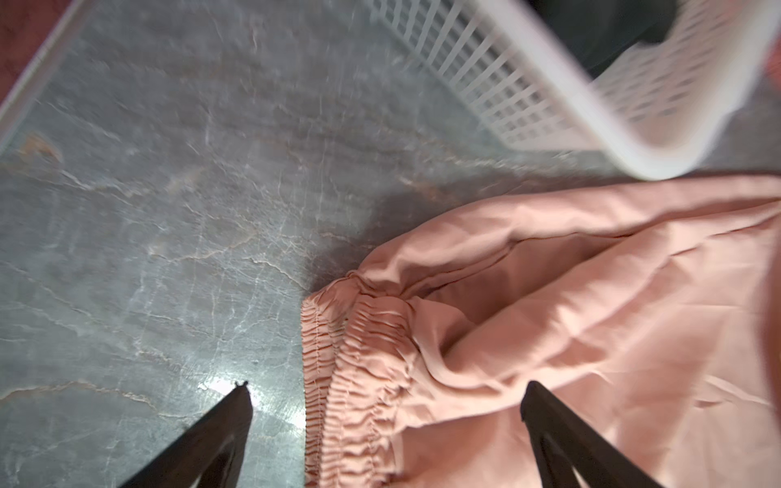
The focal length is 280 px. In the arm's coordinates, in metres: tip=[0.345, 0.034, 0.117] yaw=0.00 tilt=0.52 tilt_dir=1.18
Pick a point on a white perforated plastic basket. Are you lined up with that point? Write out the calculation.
White perforated plastic basket: at (652, 112)
Where the gripper would land: (364, 350)
Gap right in the picture ~ 0.155 m
Gap up in the picture ~ 0.117 m
Picture right, in the arm's axes = (cos(yaw), sin(yaw)) = (cos(0.00), sin(0.00)) = (1.000, 0.000)
Picture up, in the arm's axes = (-sin(yaw), cos(yaw)) = (0.000, 1.000)
Move = gap right * picture right + gap up * picture up = 0.155 * (1.000, 0.000) + 0.117 * (0.000, 1.000) = (0.155, 0.117) m
Goal = tip + move = (0.345, 0.034) + (0.155, 0.117) = (0.500, 0.151) m
Length of the move = sqrt(0.155**2 + 0.117**2) = 0.194 m
Lined up (within 0.02 m)? 0.194 >= 0.02, so no
